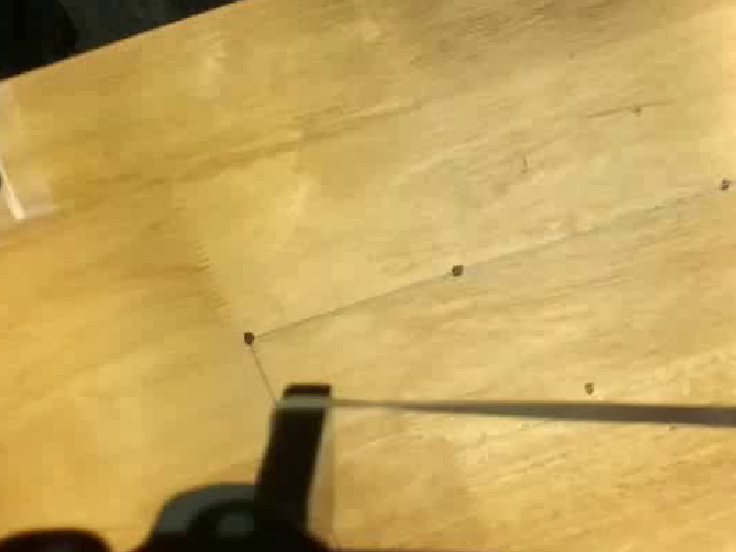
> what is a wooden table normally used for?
it's used for putting things on, like when you're working or eating.
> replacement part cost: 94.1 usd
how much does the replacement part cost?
94.1 usd
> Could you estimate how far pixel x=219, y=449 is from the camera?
50.2 centimetres.
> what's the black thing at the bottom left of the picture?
it looks like part of the gripper, with a dark upright finger.
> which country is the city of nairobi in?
kenya
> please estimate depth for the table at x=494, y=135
45.6 centimetres.
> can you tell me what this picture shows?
a light wooden surface with a few dark dots and thin lines on it, with a black gripper-like part at the bottom and a thin grey strip stretching off to the right.
